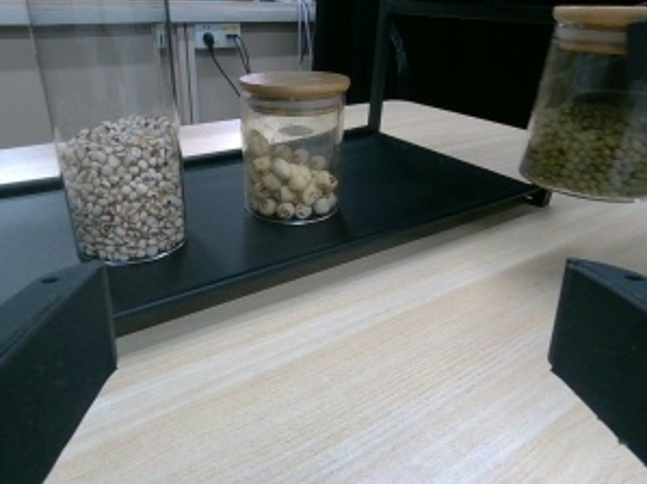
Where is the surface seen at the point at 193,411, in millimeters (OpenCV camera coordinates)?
(-52, 68, 184)

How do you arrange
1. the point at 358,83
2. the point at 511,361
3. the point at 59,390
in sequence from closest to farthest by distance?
the point at 59,390 → the point at 511,361 → the point at 358,83

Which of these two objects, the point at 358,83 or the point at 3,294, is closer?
the point at 3,294

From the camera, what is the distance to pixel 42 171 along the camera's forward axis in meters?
0.428

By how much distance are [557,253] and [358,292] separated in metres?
0.154

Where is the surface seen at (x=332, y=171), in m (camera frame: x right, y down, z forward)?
(0.006, -0.049, 0.329)

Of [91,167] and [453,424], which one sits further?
[91,167]

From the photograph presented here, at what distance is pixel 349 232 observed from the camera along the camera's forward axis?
32.3cm

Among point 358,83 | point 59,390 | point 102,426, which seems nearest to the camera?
point 59,390

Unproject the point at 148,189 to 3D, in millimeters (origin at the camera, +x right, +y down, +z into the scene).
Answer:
(-96, -29, 252)

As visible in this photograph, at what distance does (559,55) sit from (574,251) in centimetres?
13.5

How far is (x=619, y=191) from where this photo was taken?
27.6 centimetres

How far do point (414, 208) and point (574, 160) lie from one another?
0.114m

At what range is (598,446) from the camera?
185mm

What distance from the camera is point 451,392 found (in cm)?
20.5

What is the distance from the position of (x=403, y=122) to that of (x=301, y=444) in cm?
56.0

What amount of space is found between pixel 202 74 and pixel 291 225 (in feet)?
5.314

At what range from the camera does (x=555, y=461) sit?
176 millimetres

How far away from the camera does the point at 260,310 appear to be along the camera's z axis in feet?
0.824

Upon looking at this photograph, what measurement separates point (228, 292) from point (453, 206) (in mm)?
198

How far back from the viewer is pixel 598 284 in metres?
0.084

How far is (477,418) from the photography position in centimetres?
19.3
